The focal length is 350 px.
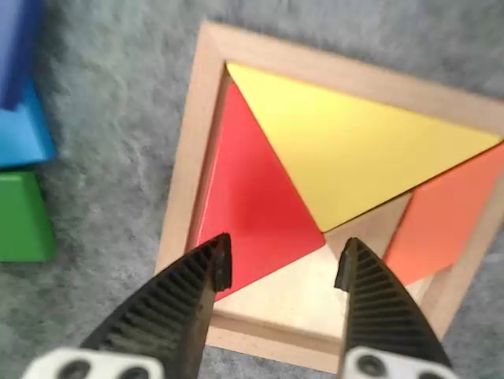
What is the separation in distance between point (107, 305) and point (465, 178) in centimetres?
15.9

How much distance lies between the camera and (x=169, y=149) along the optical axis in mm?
142

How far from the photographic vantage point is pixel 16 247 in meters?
0.146

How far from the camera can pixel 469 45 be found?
0.126 meters

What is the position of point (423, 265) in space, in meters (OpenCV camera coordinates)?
(0.063, 0.029, 0.137)

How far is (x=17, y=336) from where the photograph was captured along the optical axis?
17.1 cm

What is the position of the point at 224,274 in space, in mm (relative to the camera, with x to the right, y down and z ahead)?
(-11, 28, 117)

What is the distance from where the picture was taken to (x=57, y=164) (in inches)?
5.74

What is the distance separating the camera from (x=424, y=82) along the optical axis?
12.5cm

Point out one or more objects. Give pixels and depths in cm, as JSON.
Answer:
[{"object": "red triangle", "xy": [252, 205], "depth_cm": 14.1}, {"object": "square wooden tray", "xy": [193, 157], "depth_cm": 13.5}, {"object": "yellow triangle", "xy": [347, 150], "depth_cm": 13.1}]

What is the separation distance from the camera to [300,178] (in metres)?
0.135

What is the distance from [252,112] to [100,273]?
0.100 m

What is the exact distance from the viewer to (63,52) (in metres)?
0.132

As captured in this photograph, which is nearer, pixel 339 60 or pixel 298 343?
pixel 339 60

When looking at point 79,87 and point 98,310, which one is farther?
point 98,310

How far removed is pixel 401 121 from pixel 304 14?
1.99 inches

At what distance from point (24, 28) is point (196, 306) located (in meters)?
0.111

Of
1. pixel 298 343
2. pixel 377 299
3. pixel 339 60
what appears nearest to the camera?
pixel 377 299
